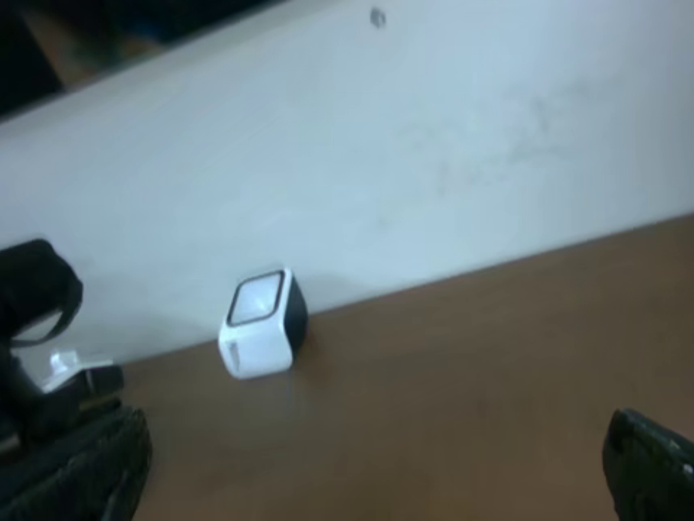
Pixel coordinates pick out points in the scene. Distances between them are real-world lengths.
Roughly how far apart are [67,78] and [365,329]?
19.58 inches

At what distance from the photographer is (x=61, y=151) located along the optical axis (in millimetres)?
664

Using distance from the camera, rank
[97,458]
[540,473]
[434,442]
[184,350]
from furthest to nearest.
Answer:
[184,350] → [434,442] → [540,473] → [97,458]

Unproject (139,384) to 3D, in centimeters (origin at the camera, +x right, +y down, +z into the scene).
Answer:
(-29.4, 17.6, 68.4)

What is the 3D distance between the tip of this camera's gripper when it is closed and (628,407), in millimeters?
322

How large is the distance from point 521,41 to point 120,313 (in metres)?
0.683

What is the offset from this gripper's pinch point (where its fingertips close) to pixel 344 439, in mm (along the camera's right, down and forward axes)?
(-7, 125, 326)

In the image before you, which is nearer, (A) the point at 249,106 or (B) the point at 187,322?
(A) the point at 249,106

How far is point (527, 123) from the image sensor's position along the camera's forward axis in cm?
55.9

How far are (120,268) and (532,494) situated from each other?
638mm

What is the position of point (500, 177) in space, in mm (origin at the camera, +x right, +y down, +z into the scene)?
(197, -106, 588)

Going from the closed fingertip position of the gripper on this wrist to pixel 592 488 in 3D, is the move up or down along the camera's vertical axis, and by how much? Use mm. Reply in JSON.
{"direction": "down", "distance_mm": 111}

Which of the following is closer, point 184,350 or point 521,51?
point 521,51

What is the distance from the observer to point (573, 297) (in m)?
0.488

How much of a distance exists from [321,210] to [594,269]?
0.349 metres

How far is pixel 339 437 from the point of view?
42.6 cm

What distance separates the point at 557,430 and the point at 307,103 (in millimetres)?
459

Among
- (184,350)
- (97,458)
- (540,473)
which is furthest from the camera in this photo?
(184,350)

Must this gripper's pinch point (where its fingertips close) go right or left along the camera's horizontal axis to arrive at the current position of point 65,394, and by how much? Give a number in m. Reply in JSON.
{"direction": "left", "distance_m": 0.234}

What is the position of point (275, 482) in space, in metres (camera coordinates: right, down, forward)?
(-0.061, 0.190, 0.405)

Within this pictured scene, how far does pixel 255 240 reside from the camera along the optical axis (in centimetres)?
67.2

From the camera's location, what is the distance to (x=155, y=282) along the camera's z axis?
2.364 ft

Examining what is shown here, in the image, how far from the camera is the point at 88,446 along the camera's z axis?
0.257 ft

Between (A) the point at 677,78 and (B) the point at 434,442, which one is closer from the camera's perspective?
(B) the point at 434,442

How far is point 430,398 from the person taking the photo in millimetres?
427

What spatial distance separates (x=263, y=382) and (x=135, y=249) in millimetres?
301

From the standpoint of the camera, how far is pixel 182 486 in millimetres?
445
